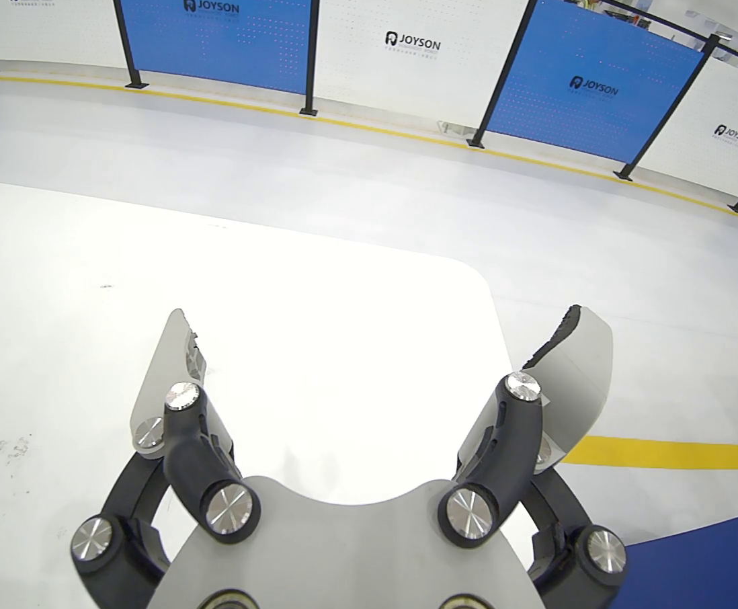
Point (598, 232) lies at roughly 2.02 m from the camera.
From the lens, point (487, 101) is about 2.36 m away.
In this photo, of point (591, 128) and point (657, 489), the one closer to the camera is point (657, 489).
